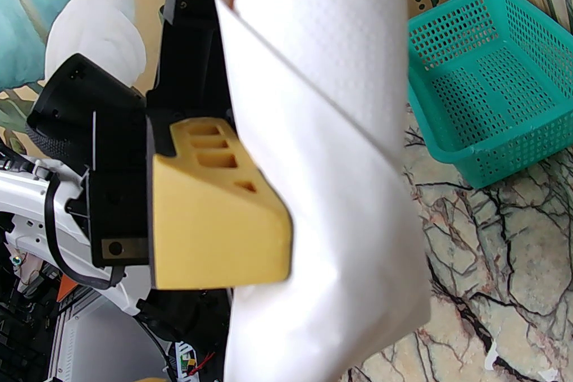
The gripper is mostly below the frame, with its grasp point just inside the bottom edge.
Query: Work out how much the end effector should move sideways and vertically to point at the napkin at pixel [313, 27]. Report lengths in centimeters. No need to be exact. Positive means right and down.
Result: [+1, -8]
